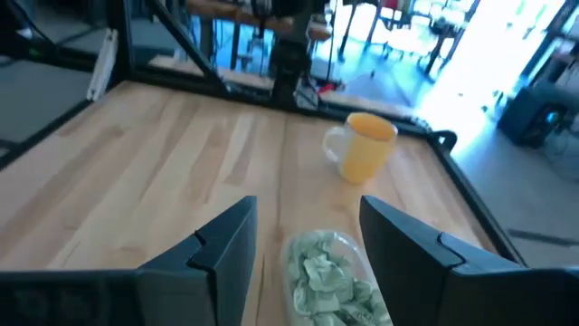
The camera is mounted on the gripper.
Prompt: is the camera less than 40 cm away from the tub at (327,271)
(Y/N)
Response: Y

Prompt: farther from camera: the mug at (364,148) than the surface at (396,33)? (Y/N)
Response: N

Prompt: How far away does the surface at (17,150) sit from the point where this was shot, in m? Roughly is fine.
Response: 0.42 m

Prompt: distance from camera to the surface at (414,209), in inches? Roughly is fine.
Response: 19 in

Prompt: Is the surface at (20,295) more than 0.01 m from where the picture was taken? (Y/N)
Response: Y

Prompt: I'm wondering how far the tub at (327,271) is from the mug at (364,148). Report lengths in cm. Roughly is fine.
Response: 22 cm

